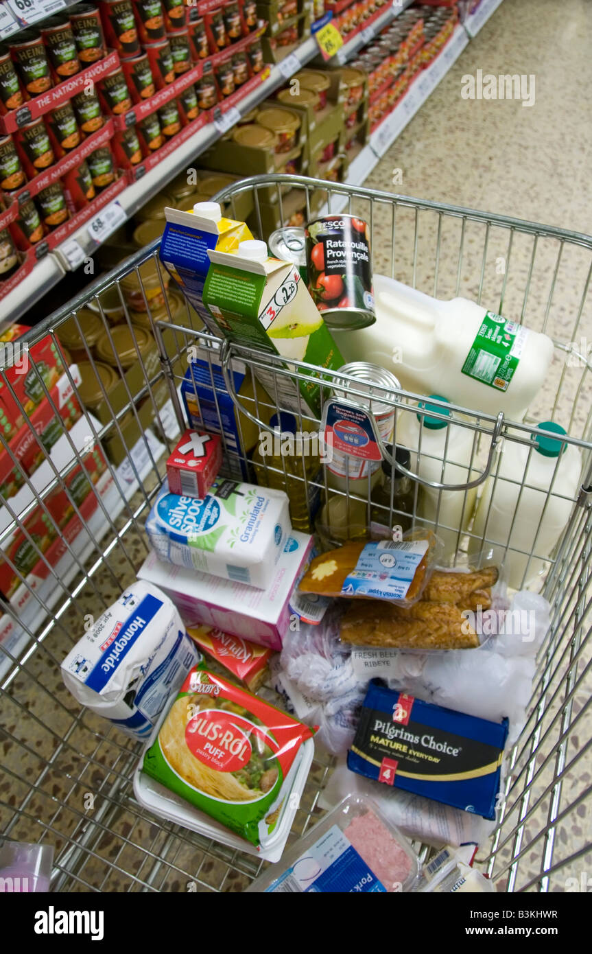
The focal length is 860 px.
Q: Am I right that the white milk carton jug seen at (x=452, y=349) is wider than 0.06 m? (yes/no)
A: Yes
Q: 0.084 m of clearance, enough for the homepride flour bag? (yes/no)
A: No
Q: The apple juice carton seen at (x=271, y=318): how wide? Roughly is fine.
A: 0.08 m
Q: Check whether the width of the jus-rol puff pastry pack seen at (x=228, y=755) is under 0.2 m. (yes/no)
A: Yes
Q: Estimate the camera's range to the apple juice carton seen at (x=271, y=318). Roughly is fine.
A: 0.76 m
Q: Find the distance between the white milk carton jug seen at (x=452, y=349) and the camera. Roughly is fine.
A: 0.88 m
